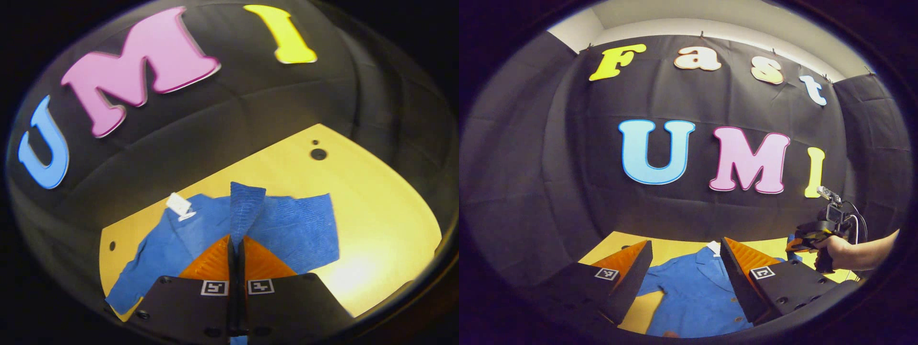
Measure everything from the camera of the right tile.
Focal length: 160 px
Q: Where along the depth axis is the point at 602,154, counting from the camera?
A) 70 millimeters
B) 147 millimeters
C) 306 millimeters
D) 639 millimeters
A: D) 639 millimeters
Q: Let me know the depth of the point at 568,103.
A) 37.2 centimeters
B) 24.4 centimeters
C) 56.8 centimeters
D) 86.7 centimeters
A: C) 56.8 centimeters
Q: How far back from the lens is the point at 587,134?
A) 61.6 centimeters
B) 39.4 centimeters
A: A) 61.6 centimeters
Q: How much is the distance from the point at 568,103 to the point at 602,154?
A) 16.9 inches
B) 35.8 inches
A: A) 16.9 inches
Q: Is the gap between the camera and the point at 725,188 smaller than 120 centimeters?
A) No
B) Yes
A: B) Yes
